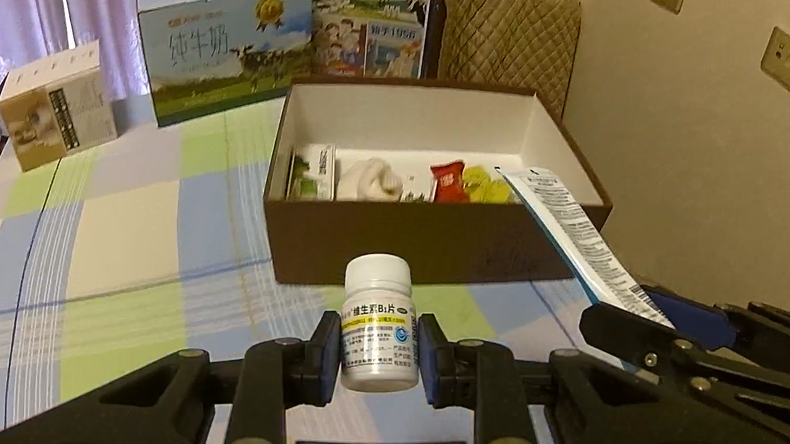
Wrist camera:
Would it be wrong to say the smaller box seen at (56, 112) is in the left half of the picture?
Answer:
no
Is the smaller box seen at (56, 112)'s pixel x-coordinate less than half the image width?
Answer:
yes
